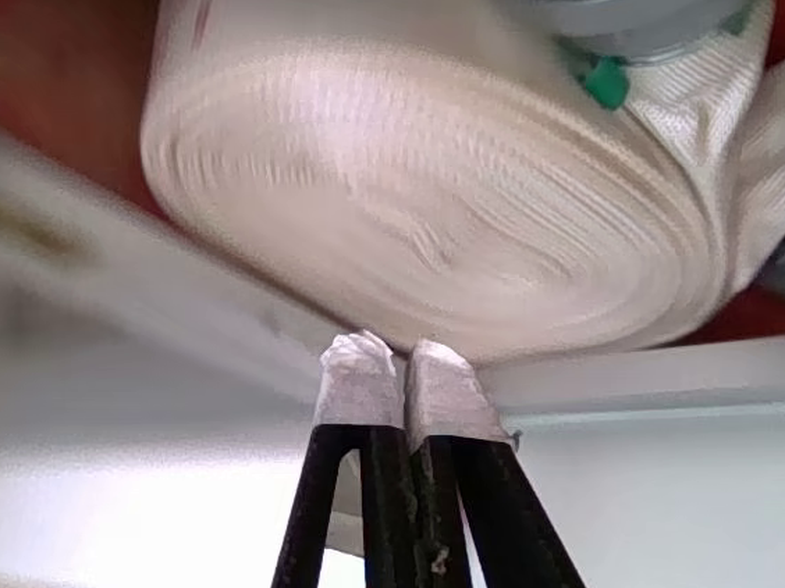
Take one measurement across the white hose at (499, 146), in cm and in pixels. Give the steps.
Actual size ≈ 29.4 cm
Edge pixels: (159, 38), (783, 236)
Size in the image = √((783 − 159)² + (236 − 38)²) = 655 px
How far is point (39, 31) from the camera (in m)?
0.38
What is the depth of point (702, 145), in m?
0.34
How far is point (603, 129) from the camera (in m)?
0.33
